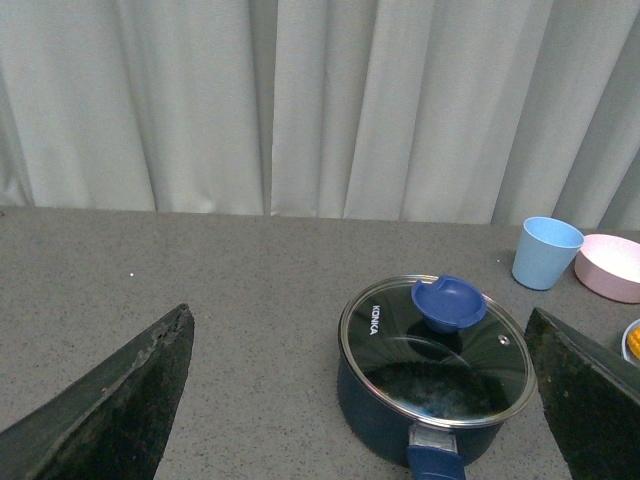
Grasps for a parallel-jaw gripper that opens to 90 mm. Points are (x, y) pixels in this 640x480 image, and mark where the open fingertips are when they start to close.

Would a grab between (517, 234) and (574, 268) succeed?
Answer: Yes

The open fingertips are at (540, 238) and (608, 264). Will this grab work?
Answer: No

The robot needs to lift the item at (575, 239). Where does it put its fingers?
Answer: [[512, 237], [580, 261]]

